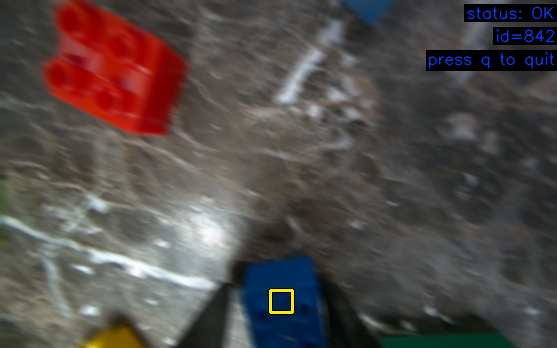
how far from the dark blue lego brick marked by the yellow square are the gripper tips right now 1.7 cm
